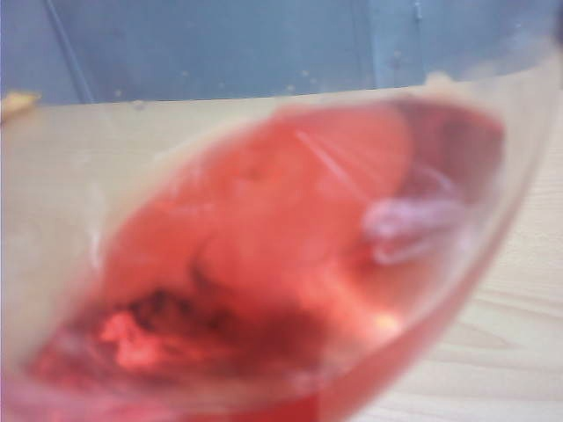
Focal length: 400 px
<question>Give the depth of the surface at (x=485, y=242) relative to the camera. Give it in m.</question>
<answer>Estimated at 0.245 metres.</answer>
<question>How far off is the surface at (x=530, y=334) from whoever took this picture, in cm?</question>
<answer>Close to 18.3 centimetres.</answer>
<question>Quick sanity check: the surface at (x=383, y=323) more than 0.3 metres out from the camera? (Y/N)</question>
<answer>N</answer>
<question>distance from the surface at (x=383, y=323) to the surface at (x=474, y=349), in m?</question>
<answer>My estimate is 0.041 metres.</answer>
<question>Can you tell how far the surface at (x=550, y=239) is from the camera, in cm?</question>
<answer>About 23.6 centimetres.</answer>
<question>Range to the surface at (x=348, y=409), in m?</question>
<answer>Close to 0.168 metres.</answer>
